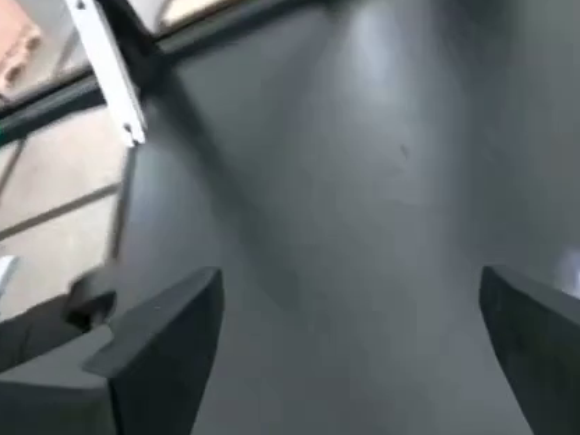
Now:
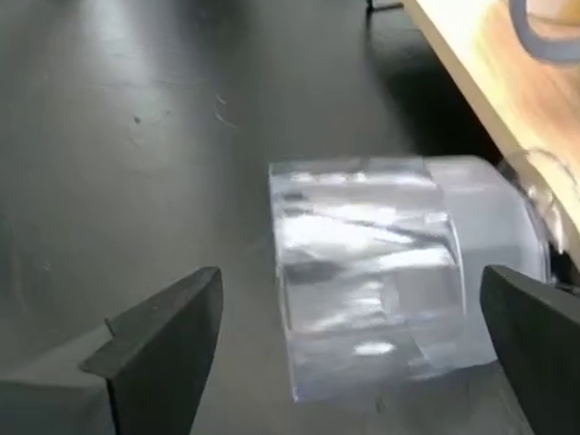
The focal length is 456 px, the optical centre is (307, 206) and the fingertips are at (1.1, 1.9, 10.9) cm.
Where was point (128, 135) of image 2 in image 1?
[385, 167]
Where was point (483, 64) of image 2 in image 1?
out of view
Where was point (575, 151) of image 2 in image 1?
out of view
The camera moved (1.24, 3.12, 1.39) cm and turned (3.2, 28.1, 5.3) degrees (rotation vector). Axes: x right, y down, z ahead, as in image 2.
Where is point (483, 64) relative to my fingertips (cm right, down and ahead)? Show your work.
Match in image 1: out of view, so can't triangulate
Depth by eye ≈ 19.9 cm
Right of the camera = (x - centre x) · depth / focal length = (483 - 307) · 19.9 / 456 = 7.7 cm
Down from the camera = (y - centre y) · depth / focal length = (64 - 206) · 19.9 / 456 = -6.2 cm
From the fingertips = (right, down, depth) - fingertips = (7.7, -6.2, 19.9) - (1.1, 1.9, 10.9) = (6.6, -8.1, 9.0) cm
Between the fingers? no
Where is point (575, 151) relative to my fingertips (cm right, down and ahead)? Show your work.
Match in image 1: out of view, so can't triangulate
Depth by eye ≈ 16.4 cm
Right of the camera = (x - centre x) · depth / focal length = (575 - 307) · 16.4 / 456 = 9.6 cm
Down from the camera = (y - centre y) · depth / focal length = (151 - 206) · 16.4 / 456 = -2.0 cm
From the fingertips = (right, down, depth) - fingertips = (9.6, -2.0, 16.4) - (1.1, 1.9, 10.9) = (8.5, -3.9, 5.5) cm
Between the fingers? no
